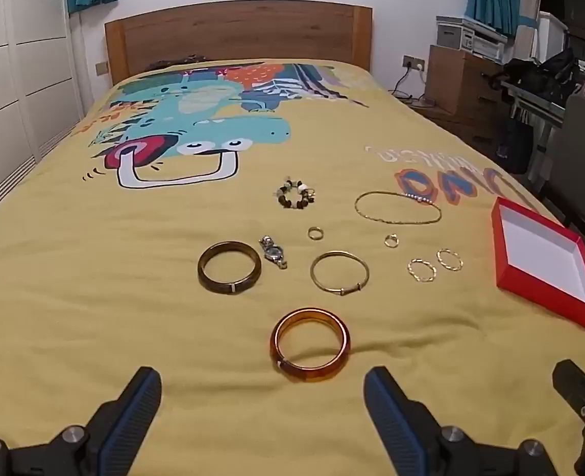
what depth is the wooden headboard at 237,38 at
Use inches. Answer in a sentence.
The distance between the lens and the wooden headboard at 237,38 is 60.6 inches.

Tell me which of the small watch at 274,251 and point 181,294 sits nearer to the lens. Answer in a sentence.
The small watch at 274,251 and point 181,294 differ in depth, and the closer of them is point 181,294.

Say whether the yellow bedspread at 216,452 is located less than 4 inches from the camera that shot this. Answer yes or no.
No

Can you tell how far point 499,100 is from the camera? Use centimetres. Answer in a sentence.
Along the camera's viewing axis, point 499,100 is 155.1 centimetres out.

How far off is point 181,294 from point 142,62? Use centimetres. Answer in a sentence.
Between point 142,62 and point 181,294, the distance is 179.8 centimetres.

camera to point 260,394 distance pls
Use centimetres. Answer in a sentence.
In this image, the depth of point 260,394 is roughly 24.4 centimetres.

